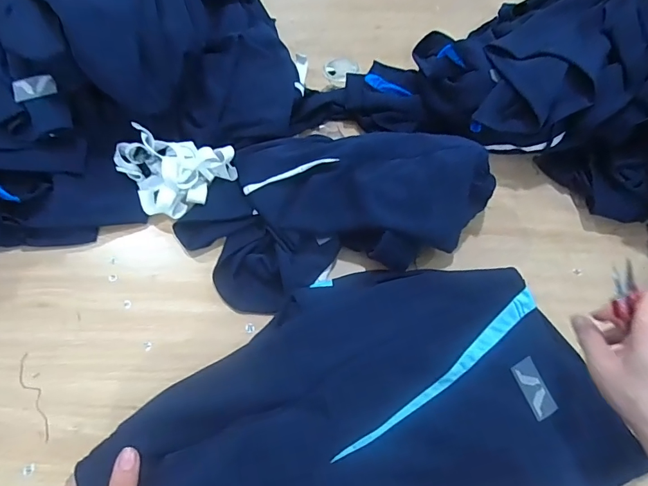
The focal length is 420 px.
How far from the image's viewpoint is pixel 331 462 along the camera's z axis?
37.8 cm

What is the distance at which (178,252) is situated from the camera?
538 millimetres

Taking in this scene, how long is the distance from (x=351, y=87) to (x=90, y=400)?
0.536 m

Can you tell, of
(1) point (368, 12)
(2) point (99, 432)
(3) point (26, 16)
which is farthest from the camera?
(1) point (368, 12)

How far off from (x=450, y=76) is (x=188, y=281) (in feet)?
1.470

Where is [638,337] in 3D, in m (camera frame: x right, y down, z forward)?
(0.252, 0.076, 0.337)

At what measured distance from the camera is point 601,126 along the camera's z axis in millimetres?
537

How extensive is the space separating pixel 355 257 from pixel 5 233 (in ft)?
1.450

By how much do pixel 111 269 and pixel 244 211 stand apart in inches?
7.18

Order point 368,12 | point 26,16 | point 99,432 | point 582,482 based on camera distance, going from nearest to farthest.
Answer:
point 582,482
point 99,432
point 26,16
point 368,12

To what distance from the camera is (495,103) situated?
0.545 m

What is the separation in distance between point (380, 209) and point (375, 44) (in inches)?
15.87

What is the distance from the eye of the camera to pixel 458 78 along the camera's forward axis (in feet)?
1.906

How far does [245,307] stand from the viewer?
497mm

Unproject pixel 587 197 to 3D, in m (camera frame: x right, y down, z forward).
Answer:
(0.341, -0.059, 0.543)

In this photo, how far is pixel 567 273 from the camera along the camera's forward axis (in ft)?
1.672

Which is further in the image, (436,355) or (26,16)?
(26,16)

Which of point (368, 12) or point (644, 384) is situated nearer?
point (644, 384)

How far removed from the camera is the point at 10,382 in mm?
454

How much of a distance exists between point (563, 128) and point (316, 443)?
476mm

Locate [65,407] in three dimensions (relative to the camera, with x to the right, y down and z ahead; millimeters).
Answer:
(-273, 174, 444)

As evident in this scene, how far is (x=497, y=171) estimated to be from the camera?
597 mm

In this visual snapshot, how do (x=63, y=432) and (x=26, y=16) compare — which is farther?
(x=26, y=16)
